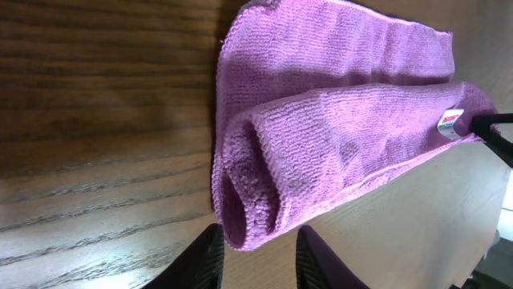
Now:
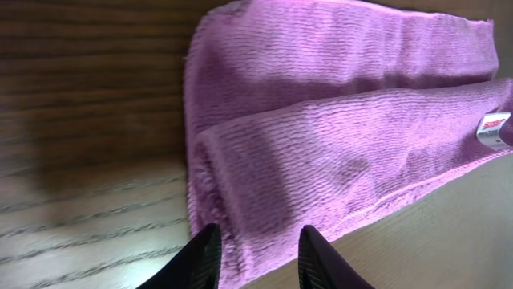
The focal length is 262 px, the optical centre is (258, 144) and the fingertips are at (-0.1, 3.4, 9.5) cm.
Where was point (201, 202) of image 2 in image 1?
[230, 171]
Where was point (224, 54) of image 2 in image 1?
[250, 40]
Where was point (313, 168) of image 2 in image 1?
[330, 145]
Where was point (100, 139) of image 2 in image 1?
[143, 109]
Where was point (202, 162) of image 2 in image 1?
[233, 136]
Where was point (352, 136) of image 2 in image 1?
[348, 122]
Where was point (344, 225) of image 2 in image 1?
[337, 198]
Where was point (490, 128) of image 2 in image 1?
[447, 122]
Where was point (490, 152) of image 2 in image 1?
[448, 141]
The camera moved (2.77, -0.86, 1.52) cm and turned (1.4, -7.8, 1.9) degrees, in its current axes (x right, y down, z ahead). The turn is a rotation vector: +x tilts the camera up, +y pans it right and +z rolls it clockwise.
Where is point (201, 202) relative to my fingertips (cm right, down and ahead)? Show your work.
In image 1: (230, 171)
Lens distortion: small
Corrected for the turn = (230, 171) rotated by (-1.4, 7.8, -1.9) degrees = (267, 178)
Disparity in x = 267 − 201 = 66 px
Pixels from centre = 267 − 258 = 9 px
Depth = (focal length × move right − pixels from centre × move ahead) / disparity = (262 × 2.77 − 9 × 1.52) / 66 = (725.74 − 13.68) / 66 = 712.06 / 66 = 10.8 cm
Right of the camera = (x − centre x) × depth / focal length = (201 − 258) × 10.8 / 262 = -2.3 cm
Down from the camera = (y − centre y) × depth / focal length = (202 − 144) × 10.8 / 262 = 2.4 cm
From the fingertips = (right, down, depth) − fingertips = (-2.3, 2.4, 10.8) − (-0.1, 3.4, 9.5) = (-2.2, -1.0, 1.3) cm
Would closing now pinch that exact spot? no
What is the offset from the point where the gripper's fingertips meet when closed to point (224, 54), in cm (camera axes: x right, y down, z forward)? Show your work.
In image 1: (250, 40)
Lens distortion: small
Corrected for the turn = (250, 40) rotated by (-1.4, 7.8, -1.9) degrees = (282, 47)
Disparity in x = 282 − 224 = 58 px
Pixels from centre = 282 − 258 = 24 px
Depth = (focal length × move right − pixels from centre × move ahead) / disparity = (262 × 2.77 − 24 × 1.52) / 58 = (725.74 − 36.48) / 58 = 689.26 / 58 = 11.9 cm
Right of the camera = (x − centre x) × depth / focal length = (224 − 258) × 11.9 / 262 = -1.5 cm
Down from the camera = (y − centre y) × depth / focal length = (54 − 144) × 11.9 / 262 = -4.1 cm
From the fingertips = (right, down, depth) − fingertips = (-1.5, -4.1, 11.9) − (-0.1, 3.4, 9.5) = (-1.4, -7.5, 2.4) cm
Would closing now pinch that exact spot? no
